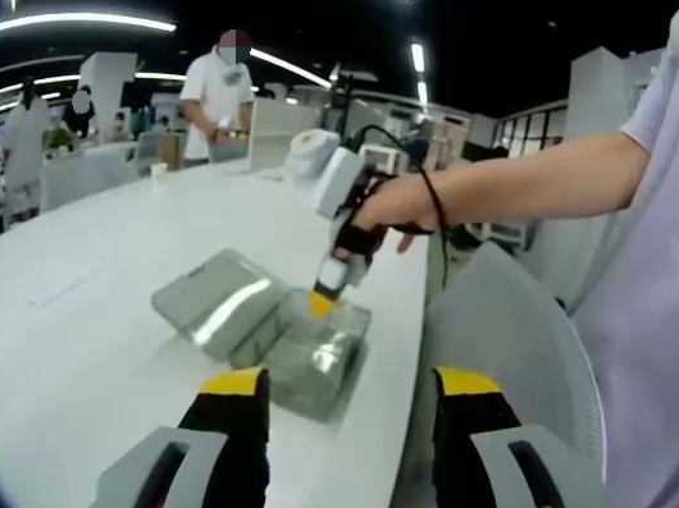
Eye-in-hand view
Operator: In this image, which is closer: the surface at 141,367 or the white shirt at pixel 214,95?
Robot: the surface at 141,367
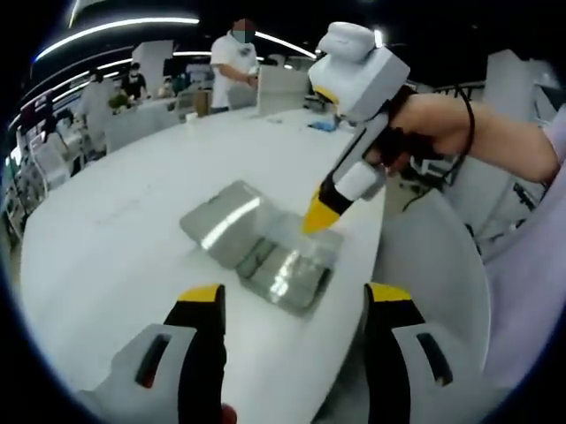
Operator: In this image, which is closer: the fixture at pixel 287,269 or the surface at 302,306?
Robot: the surface at 302,306
